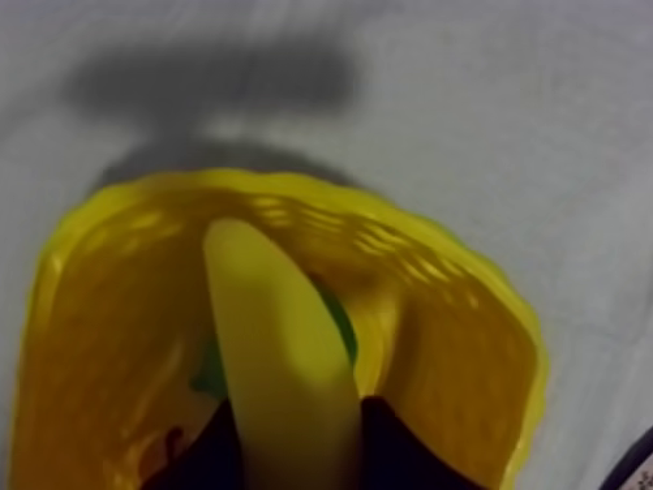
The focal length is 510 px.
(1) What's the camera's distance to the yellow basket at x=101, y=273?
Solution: About 197 mm.
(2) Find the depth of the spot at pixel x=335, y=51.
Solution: About 276 mm.
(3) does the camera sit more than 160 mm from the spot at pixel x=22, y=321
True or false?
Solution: True.
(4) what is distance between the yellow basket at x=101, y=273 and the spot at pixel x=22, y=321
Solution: About 139 mm.
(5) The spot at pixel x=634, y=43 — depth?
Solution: About 277 mm.
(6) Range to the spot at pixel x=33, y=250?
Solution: About 281 mm.
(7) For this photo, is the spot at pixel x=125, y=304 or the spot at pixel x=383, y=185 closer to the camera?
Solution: The spot at pixel x=125, y=304.
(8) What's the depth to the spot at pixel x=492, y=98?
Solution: About 276 mm.
